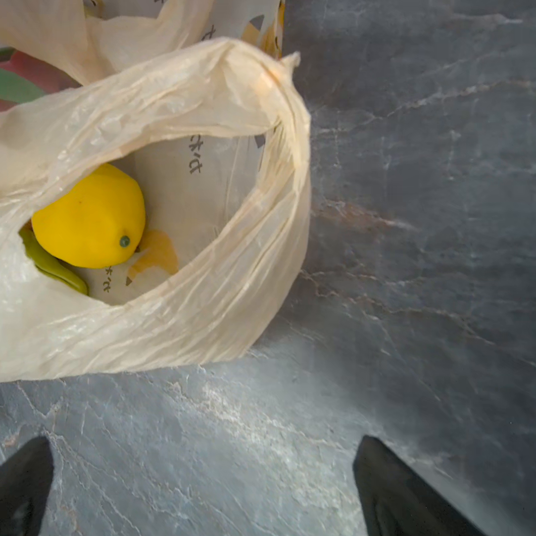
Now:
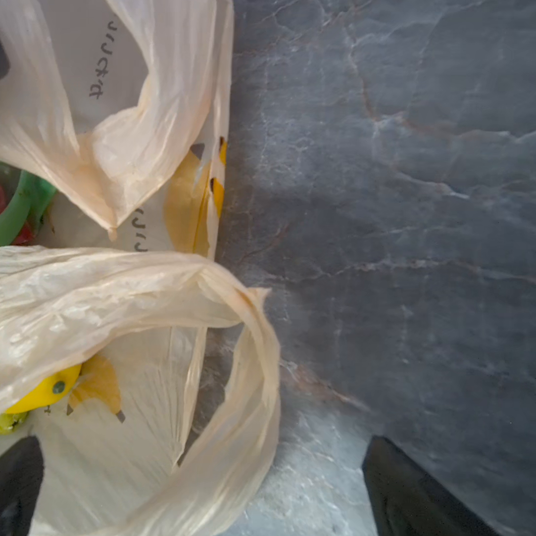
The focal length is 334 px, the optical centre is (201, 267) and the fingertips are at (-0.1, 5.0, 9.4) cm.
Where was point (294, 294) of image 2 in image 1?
[346, 141]
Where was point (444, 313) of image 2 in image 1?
[491, 128]
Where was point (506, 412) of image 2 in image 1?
out of view
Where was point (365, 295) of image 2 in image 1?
[414, 129]
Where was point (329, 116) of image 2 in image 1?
out of view
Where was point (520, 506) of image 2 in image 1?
out of view
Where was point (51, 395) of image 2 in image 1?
[117, 247]
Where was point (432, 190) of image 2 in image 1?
[486, 22]
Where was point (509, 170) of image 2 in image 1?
out of view
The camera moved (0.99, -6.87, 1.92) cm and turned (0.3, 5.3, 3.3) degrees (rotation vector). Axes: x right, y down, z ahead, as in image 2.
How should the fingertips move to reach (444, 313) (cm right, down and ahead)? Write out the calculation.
Same point in image 1: (491, 128)
Lens distortion: small
Without the rotation = (491, 128) rotated by (-0.3, -5.3, -3.3) degrees = (433, 125)
Parallax in y = 125 - 313 = -188 px
Pixels from centre = 125 - 267 = -142 px
Depth = (focal length × move down - pixels from centre × move ahead) / parallax = (334 × (-6.87) - (-142) × 1.92) / (-188) = (-2294.58 - (-272.64)) / (-188) = -2021.94 / (-188) = 10.8 cm
Right of the camera = (x - centre x) × depth / focal length = (444 - 201) × 10.8 / 334 = 7.9 cm
Down from the camera = (y - centre y) × depth / focal length = (313 - 267) × 10.8 / 334 = 1.5 cm
From the fingertips = (right, down, depth) - fingertips = (7.9, 1.5, 10.8) - (-0.1, 5.0, 9.4) = (8.0, -3.5, 1.4) cm
Between the fingers? no
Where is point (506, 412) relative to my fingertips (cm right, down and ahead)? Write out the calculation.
Same point in image 1: out of view, so can't triangulate
Estimated depth ≈ 10.5 cm
Right of the camera ≈ 9.6 cm
Down from the camera ≈ 4.3 cm
From the fingertips = (right, down, depth) - fingertips = (9.6, 4.3, 10.5) - (-0.1, 5.0, 9.4) = (9.7, -0.7, 1.1) cm
Between the fingers? no
